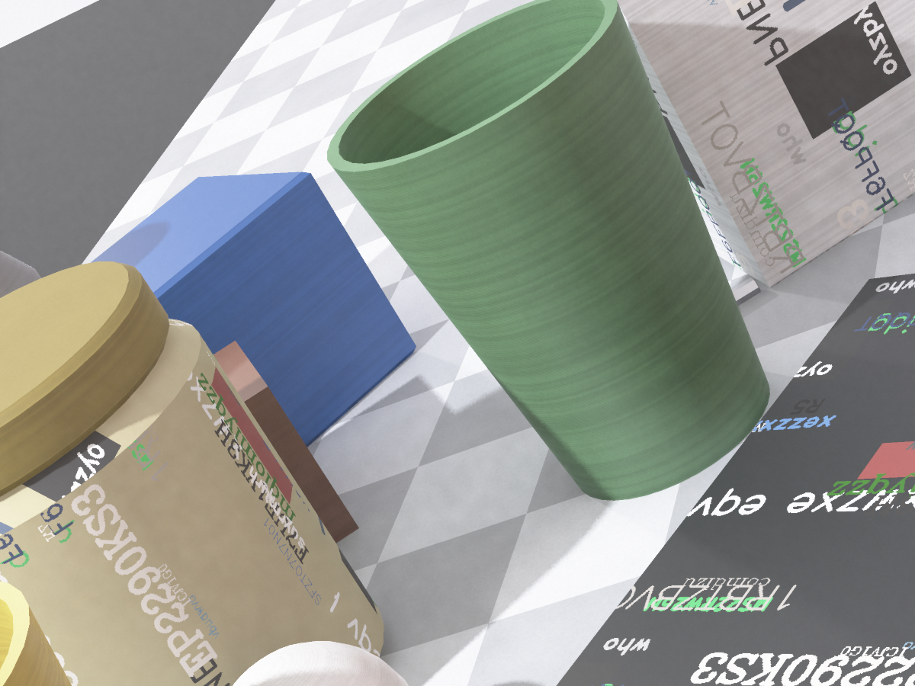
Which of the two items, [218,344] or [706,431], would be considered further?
[218,344]

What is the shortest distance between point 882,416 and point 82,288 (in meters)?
0.17

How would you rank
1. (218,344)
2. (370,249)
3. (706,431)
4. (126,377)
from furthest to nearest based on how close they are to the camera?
(370,249)
(218,344)
(706,431)
(126,377)

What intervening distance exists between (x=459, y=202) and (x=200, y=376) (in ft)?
0.21

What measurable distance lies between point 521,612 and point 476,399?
0.382 feet

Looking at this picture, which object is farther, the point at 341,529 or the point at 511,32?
the point at 341,529

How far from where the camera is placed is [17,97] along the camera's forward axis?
5.05 m

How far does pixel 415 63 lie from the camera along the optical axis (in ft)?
1.77

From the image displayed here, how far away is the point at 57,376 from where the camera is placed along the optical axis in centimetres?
45.9

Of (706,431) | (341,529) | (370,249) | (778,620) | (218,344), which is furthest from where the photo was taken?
(370,249)

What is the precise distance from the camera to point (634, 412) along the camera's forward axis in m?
0.51

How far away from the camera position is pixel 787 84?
0.57m

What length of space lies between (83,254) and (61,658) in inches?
130.05

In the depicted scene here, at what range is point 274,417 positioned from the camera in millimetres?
572

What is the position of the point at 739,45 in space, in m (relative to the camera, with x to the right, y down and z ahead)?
(0.068, -0.072, 0.561)

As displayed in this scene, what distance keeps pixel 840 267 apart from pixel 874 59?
2.04 inches

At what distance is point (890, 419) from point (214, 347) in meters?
0.21

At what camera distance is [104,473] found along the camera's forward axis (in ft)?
1.51

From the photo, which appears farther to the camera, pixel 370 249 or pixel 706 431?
pixel 370 249

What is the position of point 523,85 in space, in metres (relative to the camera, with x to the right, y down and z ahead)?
(0.015, -0.060, 0.541)

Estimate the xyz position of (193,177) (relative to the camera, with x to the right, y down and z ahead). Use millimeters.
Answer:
(-107, -67, 942)

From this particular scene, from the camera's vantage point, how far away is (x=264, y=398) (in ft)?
1.87

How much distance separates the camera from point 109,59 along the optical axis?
16.090ft
